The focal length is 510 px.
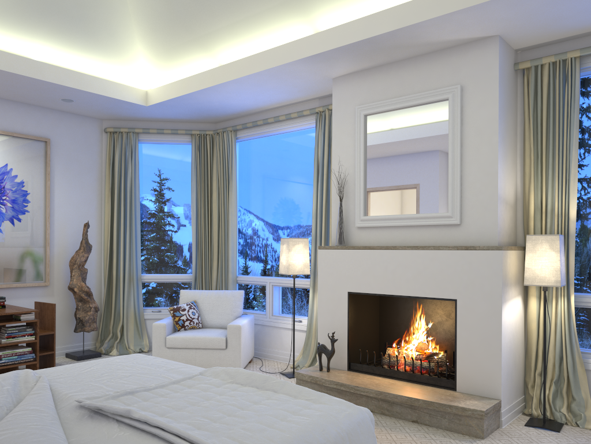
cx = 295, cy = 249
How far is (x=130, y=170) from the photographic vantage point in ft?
18.1

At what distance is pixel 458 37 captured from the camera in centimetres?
335

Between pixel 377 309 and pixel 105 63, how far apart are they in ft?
10.8

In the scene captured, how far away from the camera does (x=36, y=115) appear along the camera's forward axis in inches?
198

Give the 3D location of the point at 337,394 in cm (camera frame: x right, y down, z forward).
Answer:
(30, 104, 367)

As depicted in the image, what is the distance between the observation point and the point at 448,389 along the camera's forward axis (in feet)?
11.2

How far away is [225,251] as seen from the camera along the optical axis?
5546 mm

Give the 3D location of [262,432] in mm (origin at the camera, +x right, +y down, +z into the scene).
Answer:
(-102, 571, 1601)

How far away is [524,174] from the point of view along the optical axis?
11.6 feet

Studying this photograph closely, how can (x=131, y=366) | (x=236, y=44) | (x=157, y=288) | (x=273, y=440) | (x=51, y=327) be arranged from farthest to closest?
(x=157, y=288)
(x=51, y=327)
(x=236, y=44)
(x=131, y=366)
(x=273, y=440)

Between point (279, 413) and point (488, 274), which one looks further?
point (488, 274)

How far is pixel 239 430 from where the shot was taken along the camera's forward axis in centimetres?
159

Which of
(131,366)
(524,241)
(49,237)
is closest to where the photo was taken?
(131,366)

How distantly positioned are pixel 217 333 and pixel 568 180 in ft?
9.83

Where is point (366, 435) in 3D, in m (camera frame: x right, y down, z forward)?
(0.25, 0.66, 1.82)

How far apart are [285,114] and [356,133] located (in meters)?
1.27

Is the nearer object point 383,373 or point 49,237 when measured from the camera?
point 383,373

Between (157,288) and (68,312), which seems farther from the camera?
(157,288)

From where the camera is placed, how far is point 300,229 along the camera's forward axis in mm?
4988

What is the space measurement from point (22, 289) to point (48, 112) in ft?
5.82

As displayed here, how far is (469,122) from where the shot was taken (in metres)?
3.44

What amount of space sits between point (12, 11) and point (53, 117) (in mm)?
1368

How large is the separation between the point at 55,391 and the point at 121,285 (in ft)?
11.6
